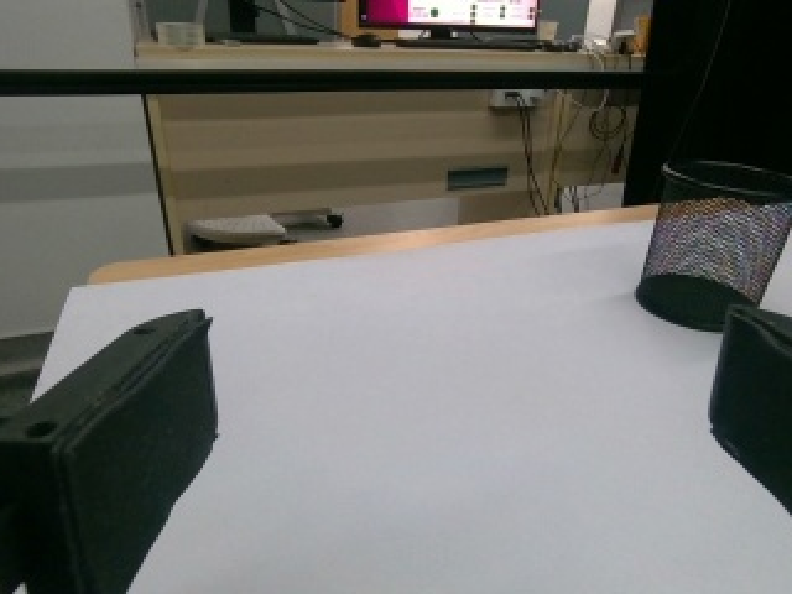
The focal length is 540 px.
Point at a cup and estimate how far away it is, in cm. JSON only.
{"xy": [728, 206], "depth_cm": 32.8}
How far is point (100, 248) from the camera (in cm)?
131.4
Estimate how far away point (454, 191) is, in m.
1.670
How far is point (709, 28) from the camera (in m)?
1.326
